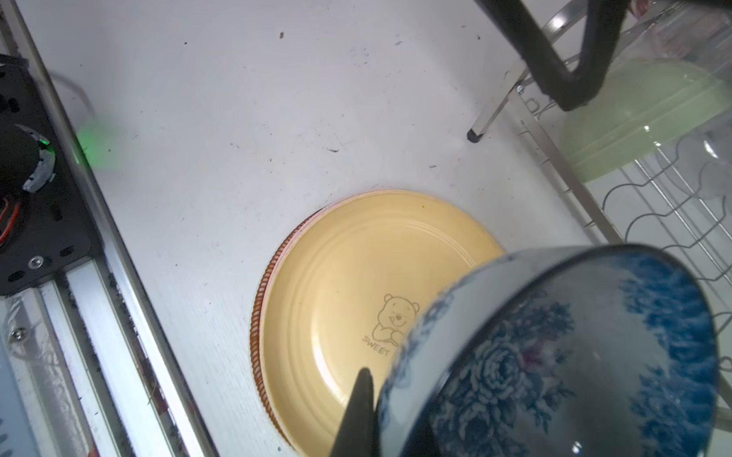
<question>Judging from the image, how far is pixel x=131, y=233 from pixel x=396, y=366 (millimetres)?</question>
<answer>293 mm</answer>
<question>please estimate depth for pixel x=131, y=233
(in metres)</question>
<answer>0.276 m</answer>
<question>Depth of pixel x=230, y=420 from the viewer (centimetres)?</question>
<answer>24.8 cm</answer>
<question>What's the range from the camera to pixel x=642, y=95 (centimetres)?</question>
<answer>18.6 cm</answer>
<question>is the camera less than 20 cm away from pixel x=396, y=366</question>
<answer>yes</answer>
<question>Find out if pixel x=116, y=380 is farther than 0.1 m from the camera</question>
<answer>yes</answer>
